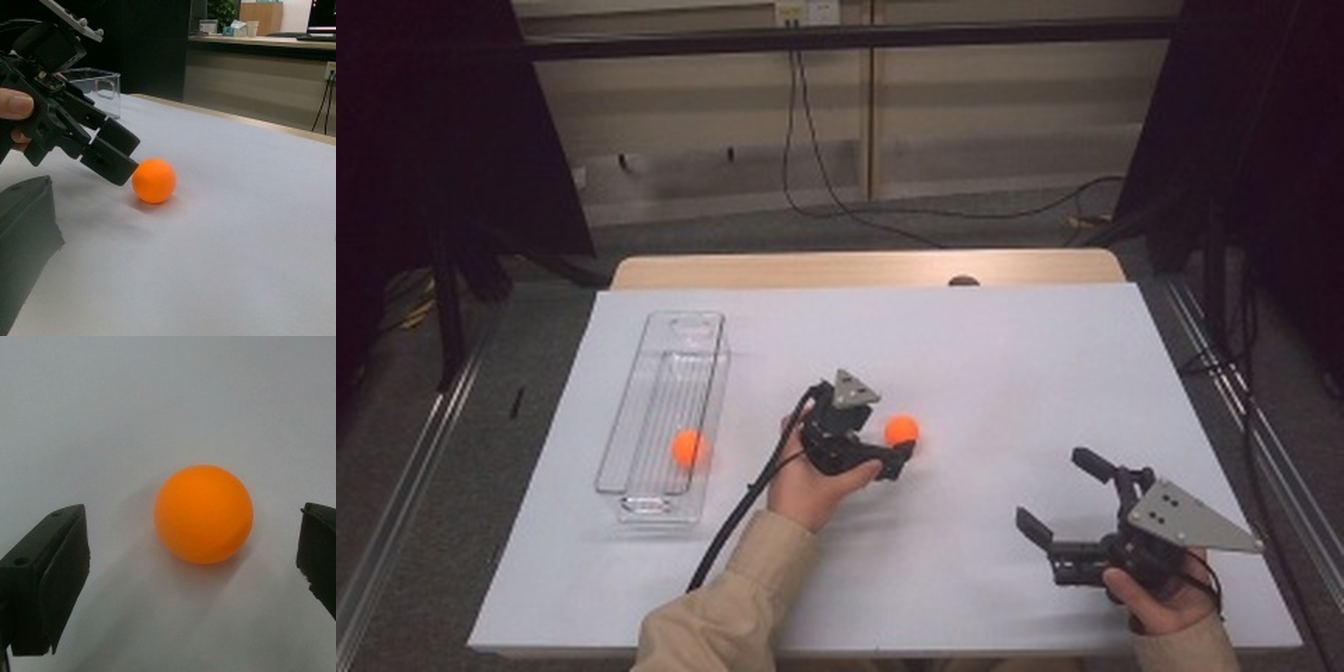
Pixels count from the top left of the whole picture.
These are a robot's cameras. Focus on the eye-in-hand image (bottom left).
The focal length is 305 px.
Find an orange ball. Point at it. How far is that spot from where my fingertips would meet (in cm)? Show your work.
Where the fingertips would meet: pixel (190, 524), depth ≈ 11.4 cm
Orange ball: pixel (203, 513), depth ≈ 10.8 cm
Forward = object depth - fingertip depth = 10.8 - 11.4 = -0.6 cm
Right of the fingertips ≈ 0.4 cm
Down from the fingertips ≈ -0.4 cm
Total distance = √(forward² + right² + down²) = √((-0.6)² + 0.4² + (-0.4)²) = 0.8 cm
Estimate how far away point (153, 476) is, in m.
0.157
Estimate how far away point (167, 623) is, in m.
0.118
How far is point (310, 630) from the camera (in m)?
0.121
